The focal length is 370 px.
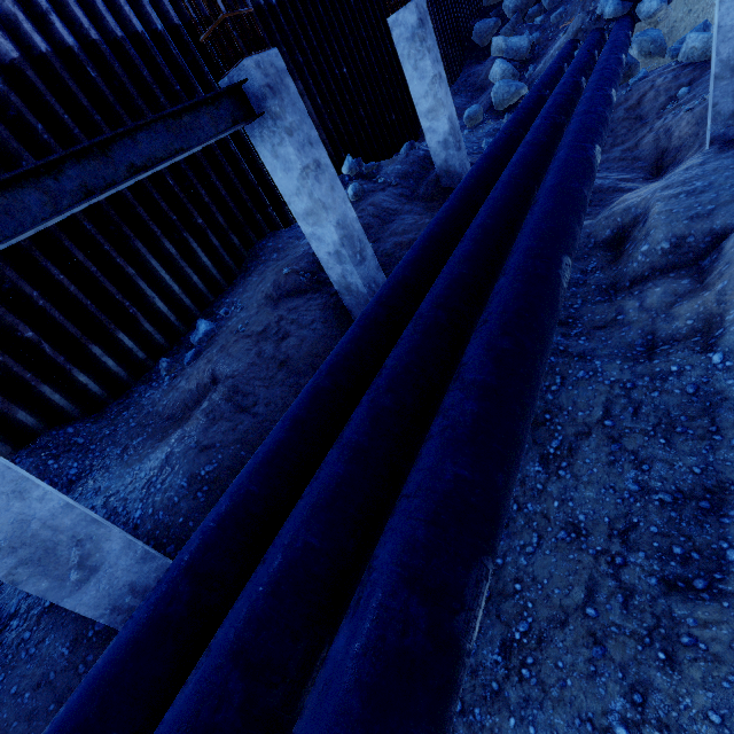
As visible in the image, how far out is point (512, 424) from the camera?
255 cm

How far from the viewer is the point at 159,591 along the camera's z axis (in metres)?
2.62

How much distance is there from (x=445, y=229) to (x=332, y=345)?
2.61 meters

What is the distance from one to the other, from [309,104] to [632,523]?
1261 cm

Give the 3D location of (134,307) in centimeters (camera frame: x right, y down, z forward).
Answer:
(-464, -118, 733)

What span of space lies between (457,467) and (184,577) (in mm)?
2104

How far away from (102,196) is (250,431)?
332cm

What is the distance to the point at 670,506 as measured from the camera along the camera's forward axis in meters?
3.37

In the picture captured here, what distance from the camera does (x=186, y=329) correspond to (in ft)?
26.6

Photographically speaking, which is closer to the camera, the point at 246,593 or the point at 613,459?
the point at 246,593

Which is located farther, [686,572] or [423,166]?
[423,166]

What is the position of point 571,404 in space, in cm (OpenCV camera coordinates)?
(248, 45, 444)

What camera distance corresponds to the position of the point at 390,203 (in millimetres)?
9109

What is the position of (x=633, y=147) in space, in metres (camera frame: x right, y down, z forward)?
(6.81, -5.61, 9.38)

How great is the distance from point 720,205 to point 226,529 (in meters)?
7.46

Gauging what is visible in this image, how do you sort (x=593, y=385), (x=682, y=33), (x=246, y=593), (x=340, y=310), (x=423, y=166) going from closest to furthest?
1. (x=246, y=593)
2. (x=593, y=385)
3. (x=340, y=310)
4. (x=423, y=166)
5. (x=682, y=33)

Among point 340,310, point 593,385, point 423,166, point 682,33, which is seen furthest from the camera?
point 682,33

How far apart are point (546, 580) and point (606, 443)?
5.20ft

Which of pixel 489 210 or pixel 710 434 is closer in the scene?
pixel 710 434

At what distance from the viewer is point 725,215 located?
198 inches

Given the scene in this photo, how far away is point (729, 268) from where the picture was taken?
14.0 feet

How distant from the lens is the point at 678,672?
8.22 ft

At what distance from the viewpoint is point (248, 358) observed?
6324 millimetres
